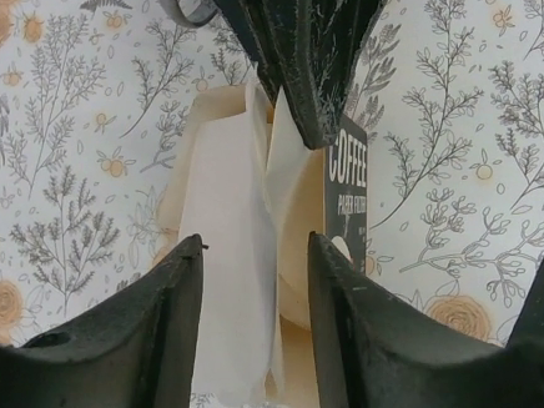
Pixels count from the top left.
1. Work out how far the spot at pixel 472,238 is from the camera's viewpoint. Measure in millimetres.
I'd say 304 mm.
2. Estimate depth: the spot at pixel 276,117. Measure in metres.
0.140 m from the camera.
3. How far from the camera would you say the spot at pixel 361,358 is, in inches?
Around 2.7 in.
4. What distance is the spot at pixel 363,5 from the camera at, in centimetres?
Around 14.0 cm.
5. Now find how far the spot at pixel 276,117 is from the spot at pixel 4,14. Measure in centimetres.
I'd say 38.5 cm.
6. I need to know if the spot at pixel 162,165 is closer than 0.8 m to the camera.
yes
